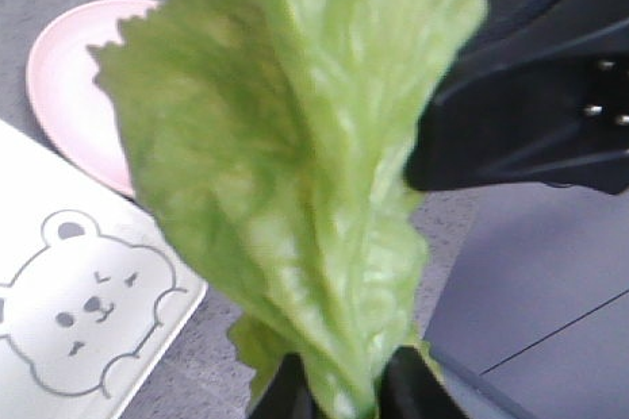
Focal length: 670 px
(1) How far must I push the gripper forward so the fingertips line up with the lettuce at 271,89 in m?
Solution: 0.010
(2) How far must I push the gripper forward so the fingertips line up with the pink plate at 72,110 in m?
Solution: 0.372
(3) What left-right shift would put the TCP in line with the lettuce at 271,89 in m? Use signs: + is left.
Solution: 0.012
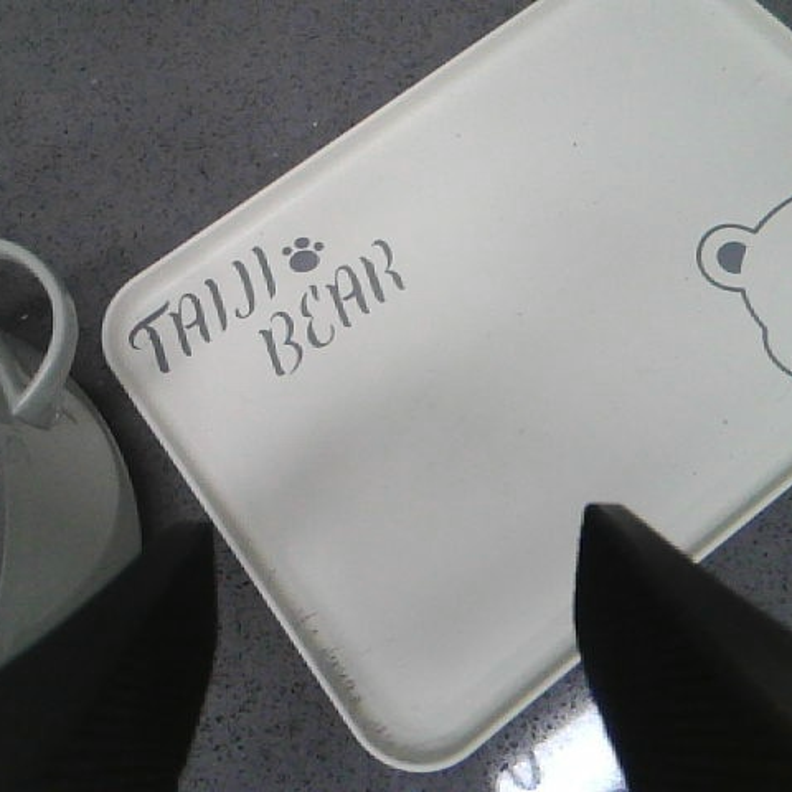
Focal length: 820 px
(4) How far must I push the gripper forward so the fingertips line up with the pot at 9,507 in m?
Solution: 0.120
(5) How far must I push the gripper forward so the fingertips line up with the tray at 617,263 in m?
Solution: 0.288
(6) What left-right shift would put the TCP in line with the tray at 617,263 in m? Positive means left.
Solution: -0.114
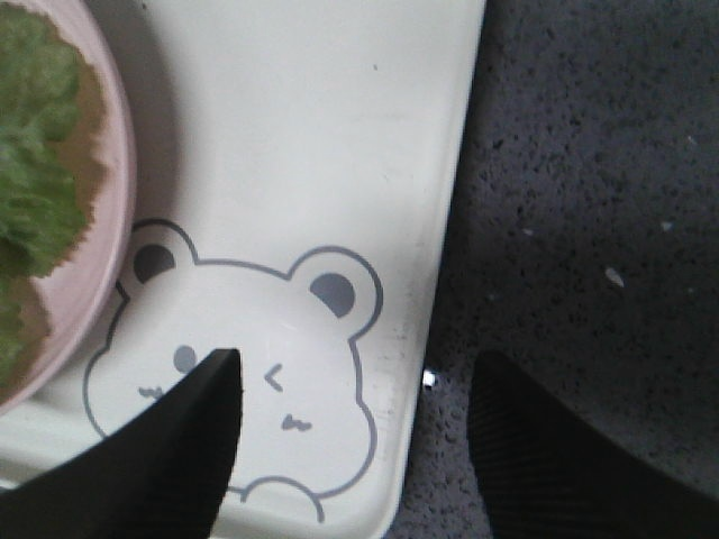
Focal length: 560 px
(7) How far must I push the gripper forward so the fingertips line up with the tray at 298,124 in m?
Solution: 0.100
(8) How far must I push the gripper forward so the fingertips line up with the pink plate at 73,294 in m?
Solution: 0.098
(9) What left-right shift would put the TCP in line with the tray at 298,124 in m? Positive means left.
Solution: 0.021
